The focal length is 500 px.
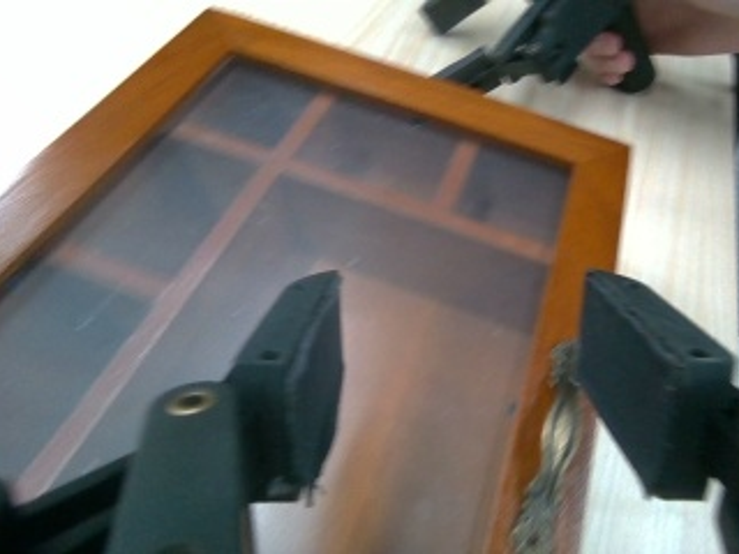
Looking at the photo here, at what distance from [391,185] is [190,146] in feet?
0.28

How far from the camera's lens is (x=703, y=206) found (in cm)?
27.5

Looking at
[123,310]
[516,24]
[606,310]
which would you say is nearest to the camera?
[606,310]

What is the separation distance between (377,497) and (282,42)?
20.2cm

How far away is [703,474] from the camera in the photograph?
6.9cm

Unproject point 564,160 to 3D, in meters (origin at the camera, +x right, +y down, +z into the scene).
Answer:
(0.088, -0.053, 0.218)

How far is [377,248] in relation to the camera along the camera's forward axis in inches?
7.75

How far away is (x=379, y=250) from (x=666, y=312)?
0.13 m

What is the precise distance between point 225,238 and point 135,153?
0.06 metres

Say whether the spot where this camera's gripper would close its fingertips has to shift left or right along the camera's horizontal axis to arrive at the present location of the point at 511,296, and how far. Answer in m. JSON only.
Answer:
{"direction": "right", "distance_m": 0.034}

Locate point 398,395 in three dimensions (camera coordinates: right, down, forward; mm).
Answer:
(10, 39, 163)

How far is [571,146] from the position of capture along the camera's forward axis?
217 millimetres

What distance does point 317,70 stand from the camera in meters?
0.23

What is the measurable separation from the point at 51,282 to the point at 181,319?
4.3 centimetres

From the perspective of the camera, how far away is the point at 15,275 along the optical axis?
6.60 inches

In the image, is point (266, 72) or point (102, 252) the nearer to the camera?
point (102, 252)

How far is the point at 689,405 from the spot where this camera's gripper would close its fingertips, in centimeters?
5.2

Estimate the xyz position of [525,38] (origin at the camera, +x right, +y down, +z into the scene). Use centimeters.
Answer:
(8.2, -12.5, 25.4)

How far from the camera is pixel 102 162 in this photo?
19.7cm

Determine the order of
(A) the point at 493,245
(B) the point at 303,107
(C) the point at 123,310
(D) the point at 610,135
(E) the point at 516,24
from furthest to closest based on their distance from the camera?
1. (D) the point at 610,135
2. (E) the point at 516,24
3. (B) the point at 303,107
4. (A) the point at 493,245
5. (C) the point at 123,310

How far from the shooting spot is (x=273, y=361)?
0.07 m

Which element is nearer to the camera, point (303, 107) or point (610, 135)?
point (303, 107)

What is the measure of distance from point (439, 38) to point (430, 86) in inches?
5.61

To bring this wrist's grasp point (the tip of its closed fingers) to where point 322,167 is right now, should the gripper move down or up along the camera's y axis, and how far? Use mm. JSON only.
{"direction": "up", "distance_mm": 53}

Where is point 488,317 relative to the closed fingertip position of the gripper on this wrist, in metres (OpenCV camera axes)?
(0.024, 0.008, 0.070)

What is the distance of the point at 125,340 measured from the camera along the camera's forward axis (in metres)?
0.15

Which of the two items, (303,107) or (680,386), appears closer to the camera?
(680,386)
